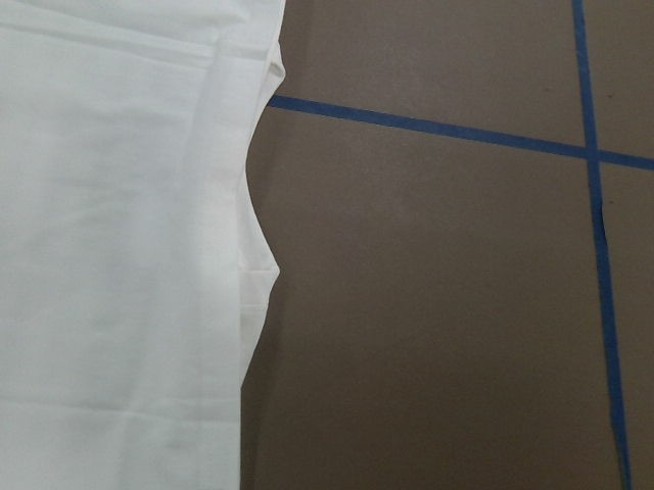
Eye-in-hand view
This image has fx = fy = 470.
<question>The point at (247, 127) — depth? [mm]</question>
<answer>About 313 mm.</answer>
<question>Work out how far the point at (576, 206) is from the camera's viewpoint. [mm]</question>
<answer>About 338 mm.</answer>
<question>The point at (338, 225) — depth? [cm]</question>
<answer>About 30.6 cm.</answer>
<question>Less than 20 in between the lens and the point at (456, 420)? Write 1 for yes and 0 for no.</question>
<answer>1</answer>
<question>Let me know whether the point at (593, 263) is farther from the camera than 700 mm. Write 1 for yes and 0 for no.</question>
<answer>0</answer>
